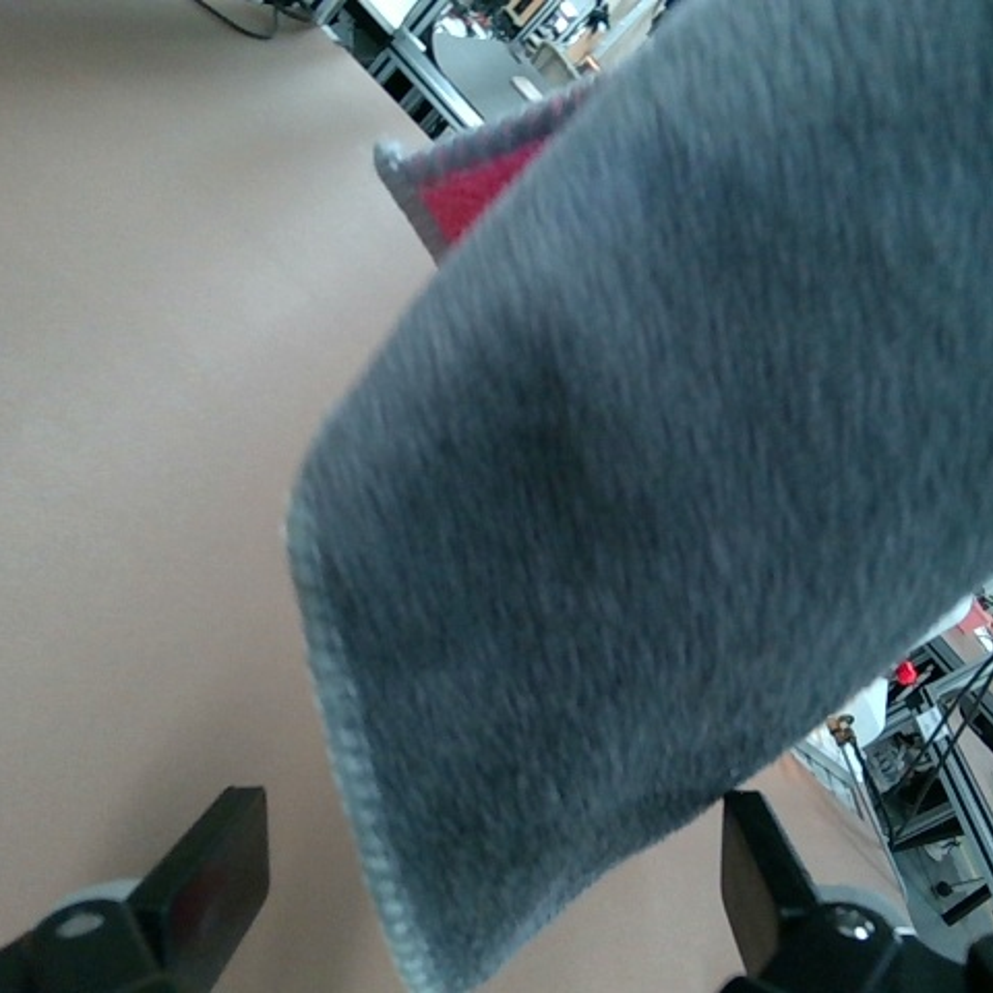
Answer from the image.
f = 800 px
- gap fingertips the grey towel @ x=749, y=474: 9.0 centimetres.
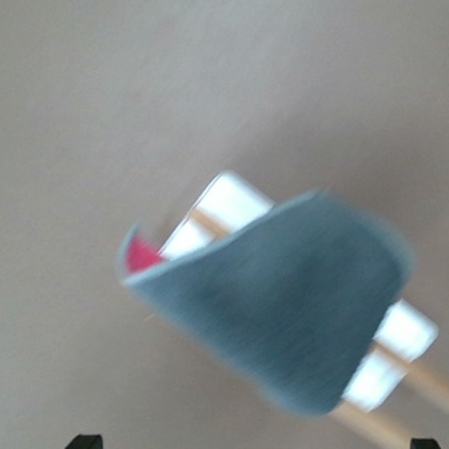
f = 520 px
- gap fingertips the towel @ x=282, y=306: 13.8 centimetres.
